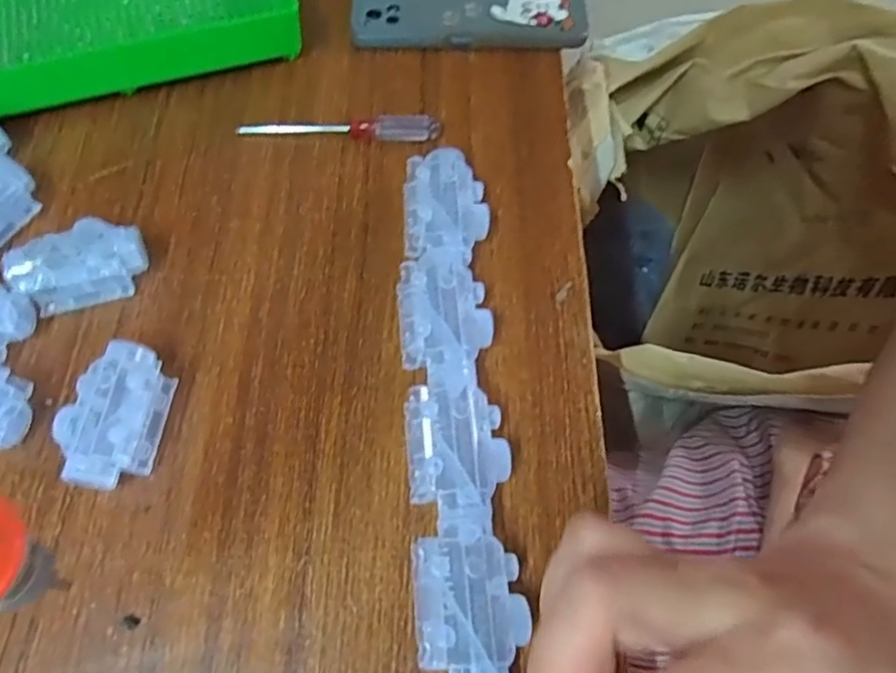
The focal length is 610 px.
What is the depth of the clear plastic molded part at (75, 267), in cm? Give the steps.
Opposite edges: (5, 283), (145, 247)
True size across the view ≈ 8.0 cm
Apparent size = √((145 - 5)² + (283 - 247)²) = 145 px
Depth = focal length × true size / apparent size = 610 × 8.0 / 145 = 33.7 cm
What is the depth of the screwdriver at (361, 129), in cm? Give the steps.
Opposite edges: (236, 129), (440, 129)
True size across the view ≈ 13.0 cm
Apparent size = 440 - 236 = 204 px
Depth = focal length × true size / apparent size = 610 × 13.0 / 204 = 38.9 cm
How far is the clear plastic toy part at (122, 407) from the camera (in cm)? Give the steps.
Opposite edges: (130, 341), (89, 489)
True size across the view ≈ 7.6 cm
Apparent size = √((130 - 89)² + (489 - 341)²) = 154 px
Depth = focal length × true size / apparent size = 610 × 7.6 / 154 = 30.1 cm
